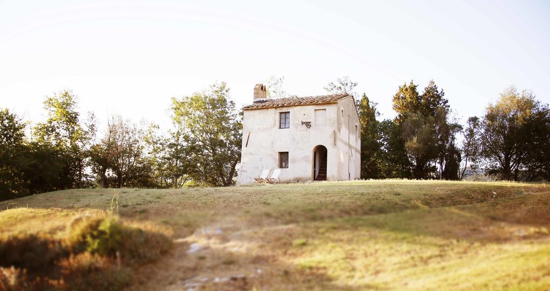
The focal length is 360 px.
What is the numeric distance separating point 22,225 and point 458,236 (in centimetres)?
814

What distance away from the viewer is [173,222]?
6.94 m

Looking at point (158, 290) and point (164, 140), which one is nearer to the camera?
point (158, 290)

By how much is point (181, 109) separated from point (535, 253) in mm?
32404

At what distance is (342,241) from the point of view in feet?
21.9

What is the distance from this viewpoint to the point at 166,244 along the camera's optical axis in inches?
260

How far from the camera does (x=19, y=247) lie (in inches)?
252

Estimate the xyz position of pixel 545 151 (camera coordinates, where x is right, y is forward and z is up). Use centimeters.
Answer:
(2266, 2994, -49)

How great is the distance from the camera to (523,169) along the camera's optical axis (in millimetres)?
31391

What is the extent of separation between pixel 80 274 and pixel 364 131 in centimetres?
3438

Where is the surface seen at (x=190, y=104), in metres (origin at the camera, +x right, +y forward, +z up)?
(-8.19, 34.88, 4.03)

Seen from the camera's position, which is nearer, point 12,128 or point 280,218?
point 280,218

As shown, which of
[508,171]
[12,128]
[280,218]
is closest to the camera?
[280,218]

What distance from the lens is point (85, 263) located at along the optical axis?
6137 millimetres

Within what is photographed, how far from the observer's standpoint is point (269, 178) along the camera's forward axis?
74.5 feet

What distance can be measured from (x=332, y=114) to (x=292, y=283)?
1934 centimetres

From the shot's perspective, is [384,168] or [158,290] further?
[384,168]

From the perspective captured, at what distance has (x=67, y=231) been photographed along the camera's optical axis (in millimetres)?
6621

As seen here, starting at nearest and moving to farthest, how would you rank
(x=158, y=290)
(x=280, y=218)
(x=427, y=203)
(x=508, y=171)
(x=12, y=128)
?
1. (x=158, y=290)
2. (x=280, y=218)
3. (x=427, y=203)
4. (x=12, y=128)
5. (x=508, y=171)

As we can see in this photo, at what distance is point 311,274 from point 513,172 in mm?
32997

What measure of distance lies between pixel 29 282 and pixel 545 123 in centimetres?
3704

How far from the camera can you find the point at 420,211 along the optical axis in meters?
7.57

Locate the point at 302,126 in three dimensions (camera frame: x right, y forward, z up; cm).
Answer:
(187, 2473, 134)
